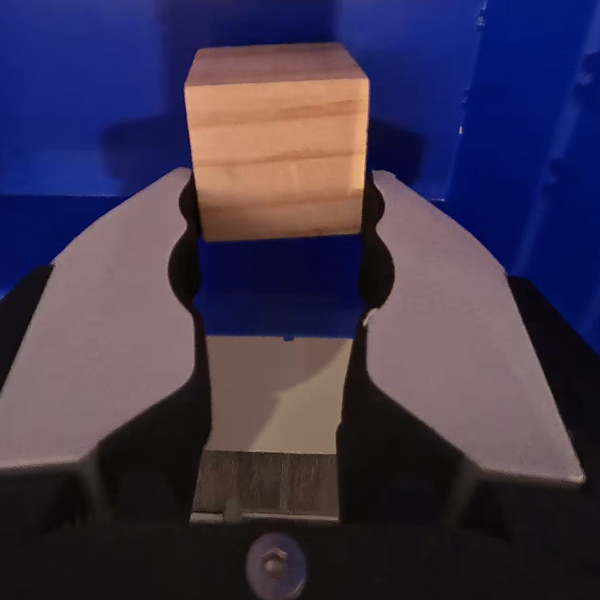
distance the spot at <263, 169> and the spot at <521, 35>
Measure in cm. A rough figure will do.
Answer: 7 centimetres.
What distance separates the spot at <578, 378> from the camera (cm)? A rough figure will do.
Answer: 8 centimetres.
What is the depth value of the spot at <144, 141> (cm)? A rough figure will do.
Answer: 16 centimetres.
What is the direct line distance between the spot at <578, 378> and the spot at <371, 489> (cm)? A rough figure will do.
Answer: 14 centimetres.
